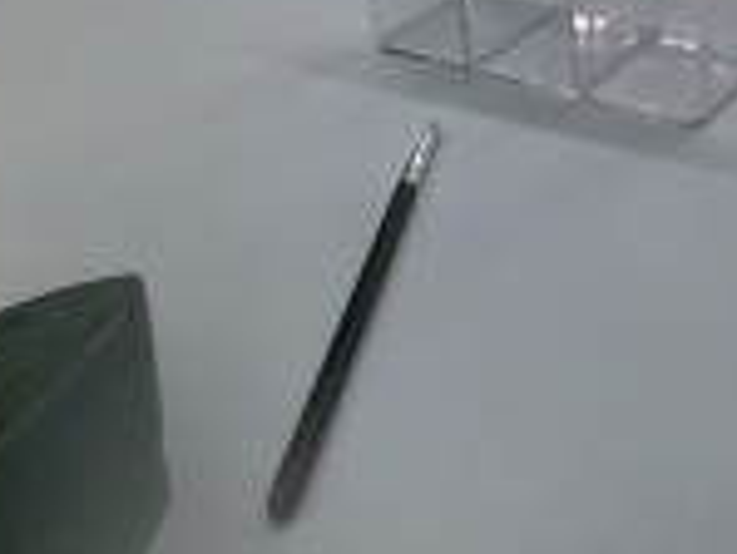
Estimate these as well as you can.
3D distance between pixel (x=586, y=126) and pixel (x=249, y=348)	12 cm.
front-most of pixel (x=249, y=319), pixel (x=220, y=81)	Pixel (x=249, y=319).
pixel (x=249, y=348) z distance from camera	26 cm.
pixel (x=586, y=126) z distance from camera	32 cm.
